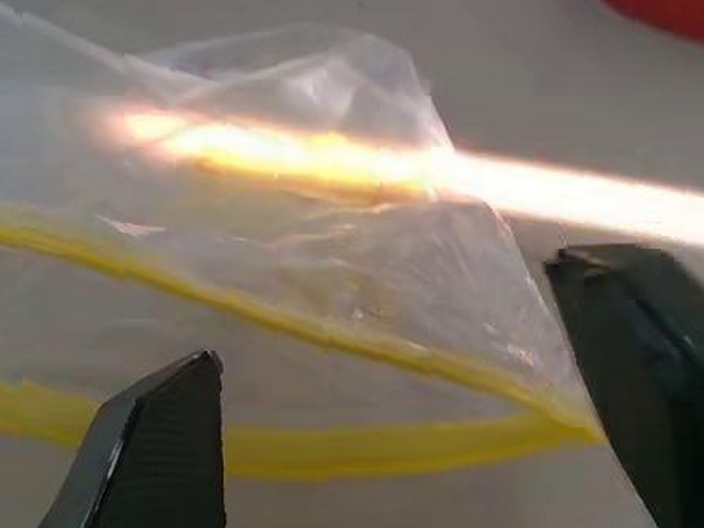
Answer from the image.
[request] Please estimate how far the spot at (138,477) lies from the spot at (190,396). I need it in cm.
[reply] My estimate is 2.1 centimetres.
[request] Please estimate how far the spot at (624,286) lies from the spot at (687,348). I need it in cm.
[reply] My estimate is 1.2 centimetres.
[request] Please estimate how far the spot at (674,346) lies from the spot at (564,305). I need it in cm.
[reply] My estimate is 2.6 centimetres.
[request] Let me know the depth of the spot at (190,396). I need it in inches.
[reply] Depth: 3.7 inches.
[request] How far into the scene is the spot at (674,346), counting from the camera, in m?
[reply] It's about 0.067 metres away.
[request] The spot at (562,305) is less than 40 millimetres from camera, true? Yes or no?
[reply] no
